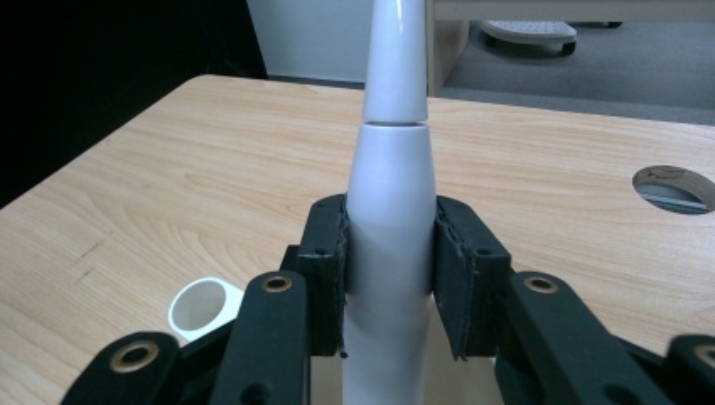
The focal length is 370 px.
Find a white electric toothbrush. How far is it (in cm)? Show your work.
Position in the image: (390, 189)
Edge pixels: (347, 201), (435, 203)
Size in the image = √((435 - 347)² + (203 - 201)²) = 88 px
Real size ≈ 2.2 cm
Depth = focal length × real size / size in the image = 370 × 2.2 / 88 = 9.3 cm
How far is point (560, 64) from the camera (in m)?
1.487
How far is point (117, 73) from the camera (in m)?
1.070
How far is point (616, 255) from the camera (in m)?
0.225
